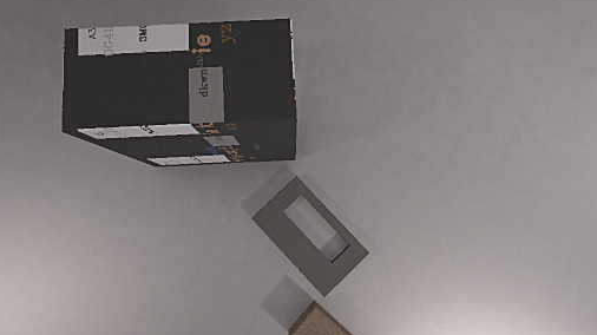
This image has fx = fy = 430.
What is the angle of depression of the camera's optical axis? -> around 83 degrees
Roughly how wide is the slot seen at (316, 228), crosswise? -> around 20 millimetres
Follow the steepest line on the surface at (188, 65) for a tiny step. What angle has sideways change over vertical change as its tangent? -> around 90 degrees
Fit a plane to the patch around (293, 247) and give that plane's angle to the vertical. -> around 90 degrees
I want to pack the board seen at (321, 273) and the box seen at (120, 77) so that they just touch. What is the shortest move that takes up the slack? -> around 14 millimetres
